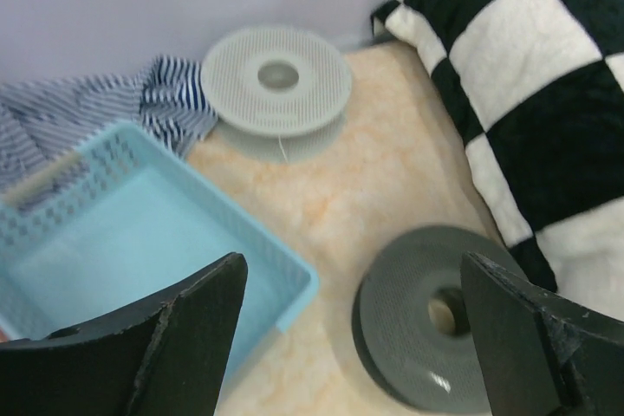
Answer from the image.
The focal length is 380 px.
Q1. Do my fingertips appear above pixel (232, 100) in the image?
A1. No.

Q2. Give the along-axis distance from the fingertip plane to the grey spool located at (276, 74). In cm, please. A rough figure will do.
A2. Something like 40 centimetres.

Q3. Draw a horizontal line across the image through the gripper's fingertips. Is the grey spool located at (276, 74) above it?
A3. Yes.

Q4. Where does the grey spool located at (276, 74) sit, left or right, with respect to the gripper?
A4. Pretty sure it's left.

